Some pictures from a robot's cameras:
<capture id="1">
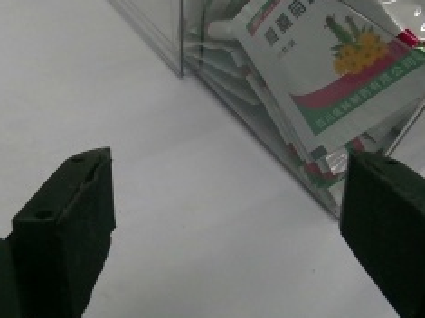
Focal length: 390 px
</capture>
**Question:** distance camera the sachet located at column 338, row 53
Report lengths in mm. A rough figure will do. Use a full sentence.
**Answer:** The camera is separated from the sachet located at column 338, row 53 by 160 mm.

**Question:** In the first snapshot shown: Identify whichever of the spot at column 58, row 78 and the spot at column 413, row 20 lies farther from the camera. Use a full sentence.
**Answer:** Between the spot at column 58, row 78 and the spot at column 413, row 20, the greater distance from the camera belongs to the spot at column 58, row 78.

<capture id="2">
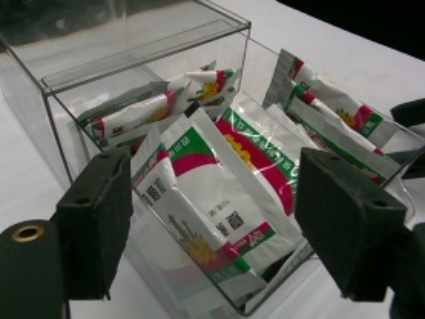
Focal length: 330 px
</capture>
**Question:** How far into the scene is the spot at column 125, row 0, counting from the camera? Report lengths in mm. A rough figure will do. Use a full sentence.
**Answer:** Looking through the camera, the spot at column 125, row 0 is about 351 mm away.

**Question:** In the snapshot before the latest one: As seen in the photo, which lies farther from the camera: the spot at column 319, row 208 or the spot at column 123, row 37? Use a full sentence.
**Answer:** Depth comparison of the spot at column 319, row 208 and the spot at column 123, row 37: the farther is the spot at column 123, row 37.

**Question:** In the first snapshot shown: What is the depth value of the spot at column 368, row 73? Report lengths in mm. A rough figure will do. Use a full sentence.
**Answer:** The distance between the lens and the spot at column 368, row 73 is 155 mm.

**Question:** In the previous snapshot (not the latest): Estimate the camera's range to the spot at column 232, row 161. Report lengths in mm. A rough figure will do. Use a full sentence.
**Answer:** From the look of it, the spot at column 232, row 161 is 221 mm from the camera.

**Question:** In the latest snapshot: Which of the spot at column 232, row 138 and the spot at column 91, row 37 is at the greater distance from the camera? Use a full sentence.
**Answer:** Of the spot at column 232, row 138 and the spot at column 91, row 37, the one with the larger depth is the spot at column 91, row 37.

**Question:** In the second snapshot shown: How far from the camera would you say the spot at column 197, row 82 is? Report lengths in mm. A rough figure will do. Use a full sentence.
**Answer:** The spot at column 197, row 82 has a depth from the camera of 246 mm.

